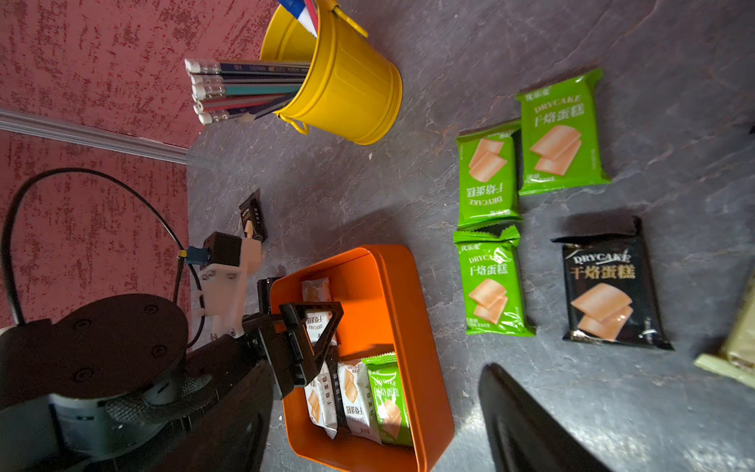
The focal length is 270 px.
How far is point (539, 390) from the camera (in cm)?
20.2
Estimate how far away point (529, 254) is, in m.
0.21
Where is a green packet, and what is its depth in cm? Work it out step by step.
Location: (559, 126)
Edges: (556, 83), (565, 188)
Size in the image = √((565 - 556)² + (188 - 83)²) = 105 px
Physical size ≈ 7.0 cm
Depth = focal length × physical size / size in the image = 270 × 7.0 / 105 = 18.0 cm
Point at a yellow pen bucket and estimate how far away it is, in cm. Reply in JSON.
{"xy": [347, 100], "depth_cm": 24.5}
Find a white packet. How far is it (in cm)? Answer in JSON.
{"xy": [358, 400], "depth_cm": 28.9}
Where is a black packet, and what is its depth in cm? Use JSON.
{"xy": [606, 258], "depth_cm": 16.5}
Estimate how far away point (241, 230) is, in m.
0.53
